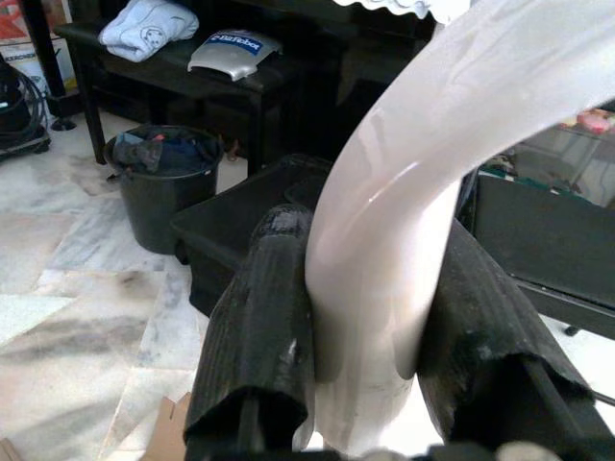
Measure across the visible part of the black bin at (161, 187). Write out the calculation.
Physical span ≈ 25.0 cm
Edges: (124, 202), (217, 167)
Span in the image = √((217 - 124)² + (202 - 167)²) = 99 px
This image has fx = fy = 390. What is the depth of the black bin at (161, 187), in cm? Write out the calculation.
Depth = focal length × physical span / span in the image = 390 × 25.0 / 99 = 98.5 cm
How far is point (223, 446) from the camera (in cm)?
7.3
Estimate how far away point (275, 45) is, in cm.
99.7
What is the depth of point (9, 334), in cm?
80.9
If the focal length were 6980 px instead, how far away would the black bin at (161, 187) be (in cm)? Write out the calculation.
Depth = focal length × physical span / span in the image = 6980 × 25.0 / 99 = 1762.6 cm
